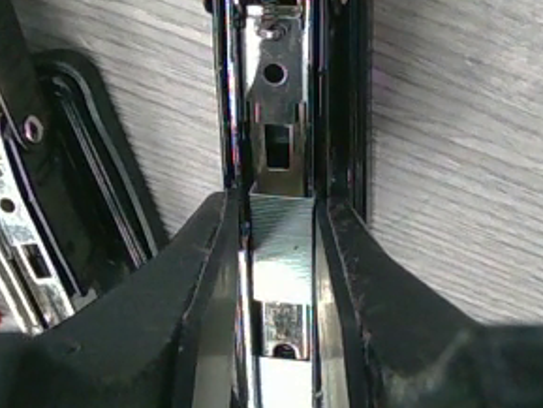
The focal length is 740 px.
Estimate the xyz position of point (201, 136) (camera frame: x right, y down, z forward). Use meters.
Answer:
(-0.017, -0.016, 0.176)

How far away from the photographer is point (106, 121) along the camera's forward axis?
0.172m

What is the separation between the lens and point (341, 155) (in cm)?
15.0

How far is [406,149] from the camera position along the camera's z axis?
167mm

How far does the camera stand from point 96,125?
0.558 feet

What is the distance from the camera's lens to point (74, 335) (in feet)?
0.267

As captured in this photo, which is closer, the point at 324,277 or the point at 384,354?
the point at 384,354

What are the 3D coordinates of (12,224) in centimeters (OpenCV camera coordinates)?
(-5.7, 0.4, 16.5)

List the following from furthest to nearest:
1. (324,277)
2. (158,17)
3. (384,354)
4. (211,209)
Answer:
1. (158,17)
2. (211,209)
3. (324,277)
4. (384,354)

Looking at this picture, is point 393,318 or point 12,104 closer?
point 393,318

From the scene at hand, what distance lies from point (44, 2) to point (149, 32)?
25mm

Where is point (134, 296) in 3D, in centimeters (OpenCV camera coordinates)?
(-1.7, 1.1, 9.5)

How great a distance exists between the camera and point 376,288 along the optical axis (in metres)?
0.097

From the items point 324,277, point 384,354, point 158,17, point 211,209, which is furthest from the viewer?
point 158,17

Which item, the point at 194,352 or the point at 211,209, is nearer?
the point at 194,352

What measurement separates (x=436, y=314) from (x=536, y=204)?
0.092m

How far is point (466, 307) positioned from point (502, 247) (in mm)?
21

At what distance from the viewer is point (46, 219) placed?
0.159m

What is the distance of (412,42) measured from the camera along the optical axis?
6.01 inches

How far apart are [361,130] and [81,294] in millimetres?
73

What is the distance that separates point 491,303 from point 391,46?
0.074 metres

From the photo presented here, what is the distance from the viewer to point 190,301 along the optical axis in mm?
93

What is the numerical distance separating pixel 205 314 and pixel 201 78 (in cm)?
8.8
